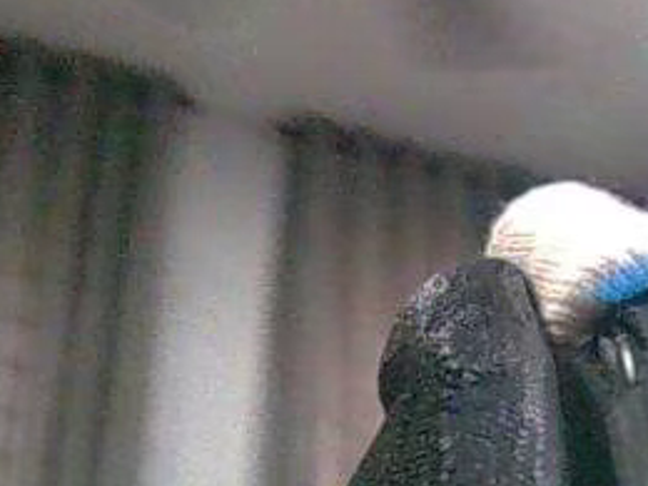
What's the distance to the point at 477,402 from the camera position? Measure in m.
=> 0.067 metres
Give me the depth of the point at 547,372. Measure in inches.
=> 2.8 inches
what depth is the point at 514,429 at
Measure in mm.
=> 65 millimetres
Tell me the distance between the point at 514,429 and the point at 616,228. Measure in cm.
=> 3.0 centimetres
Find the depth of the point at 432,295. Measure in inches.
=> 3.2 inches
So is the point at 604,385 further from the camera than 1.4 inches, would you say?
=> yep
